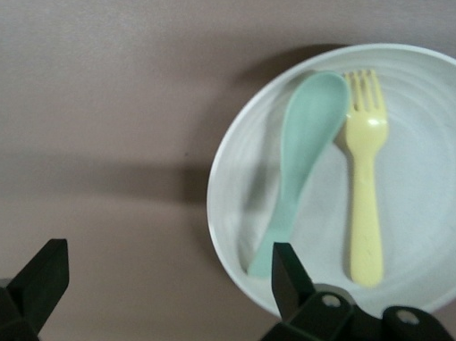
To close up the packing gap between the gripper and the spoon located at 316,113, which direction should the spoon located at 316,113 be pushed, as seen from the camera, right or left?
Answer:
left
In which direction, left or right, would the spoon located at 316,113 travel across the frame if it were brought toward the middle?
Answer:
left
